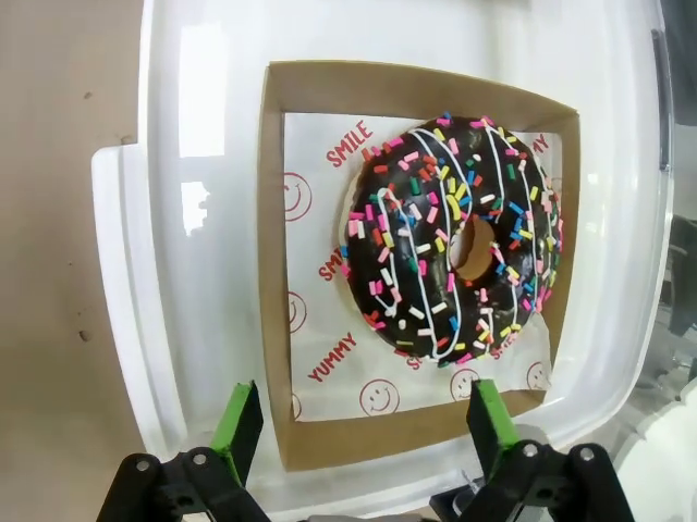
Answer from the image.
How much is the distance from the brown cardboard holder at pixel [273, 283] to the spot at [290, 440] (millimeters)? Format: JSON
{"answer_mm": 66}
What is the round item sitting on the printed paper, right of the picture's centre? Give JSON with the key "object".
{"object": "doughnut with sprinkles"}
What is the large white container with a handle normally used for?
holding or carrying things
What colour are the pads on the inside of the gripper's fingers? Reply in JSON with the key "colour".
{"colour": "green"}
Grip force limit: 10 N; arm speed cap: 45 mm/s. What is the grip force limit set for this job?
10 N
